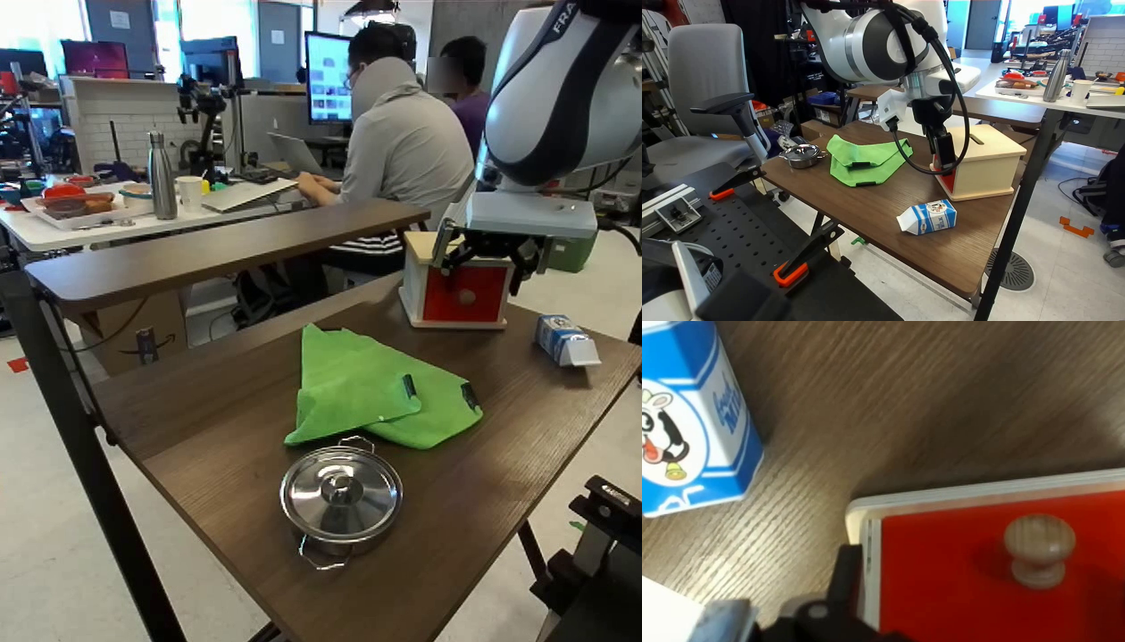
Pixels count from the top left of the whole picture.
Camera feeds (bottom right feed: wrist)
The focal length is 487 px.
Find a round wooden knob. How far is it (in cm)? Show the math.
Location: (1039, 538)
Edge pixels: (1022, 584), (1049, 516)
Apparent span = sqrt((1049 - 1022)^2 + (584 - 516)^2) = 73 px
True span ≈ 2.5 cm
Distance from the camera = focal length * true span / apparent span = 487 * 2.5 / 73 = 16.7 cm
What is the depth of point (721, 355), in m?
0.18
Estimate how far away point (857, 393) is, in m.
0.20
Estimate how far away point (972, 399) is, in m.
0.20
